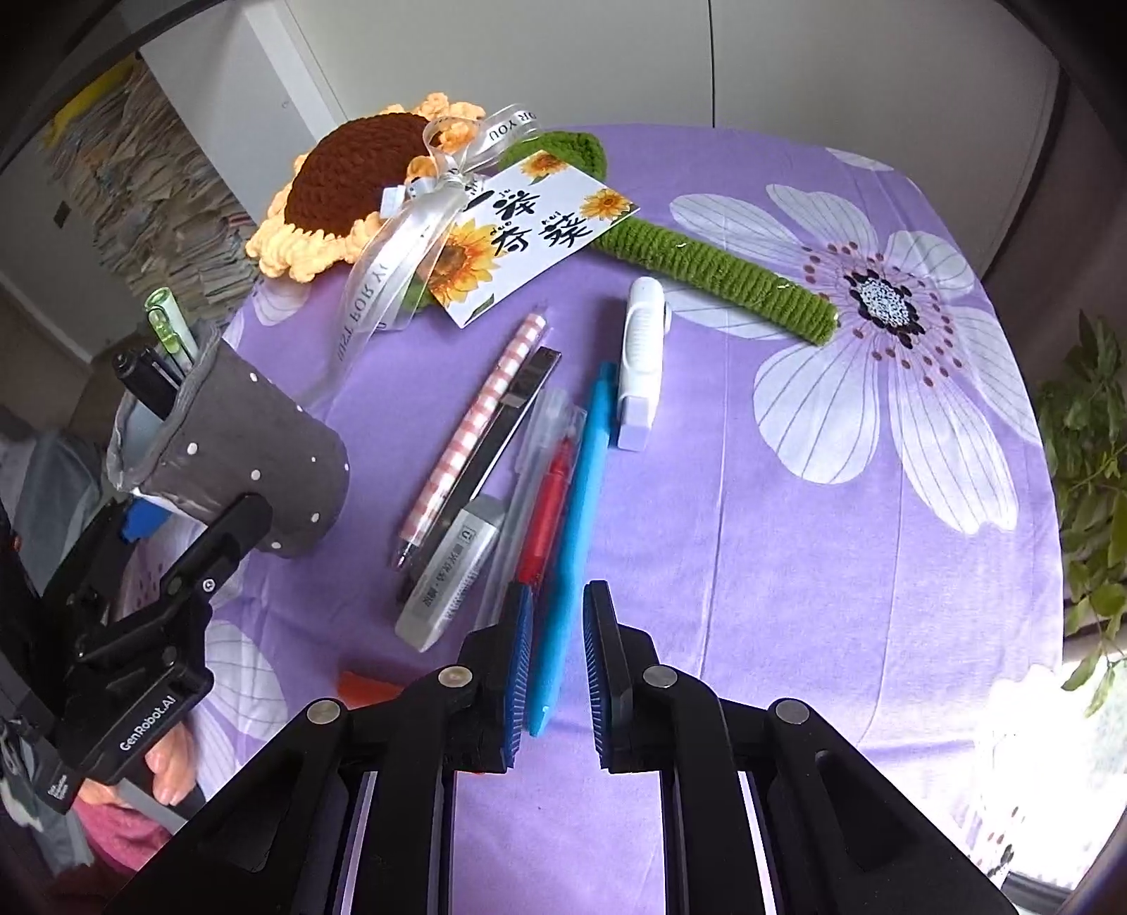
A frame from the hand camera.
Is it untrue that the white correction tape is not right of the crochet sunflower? Yes.
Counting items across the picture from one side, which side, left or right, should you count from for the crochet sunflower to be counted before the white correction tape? Left.
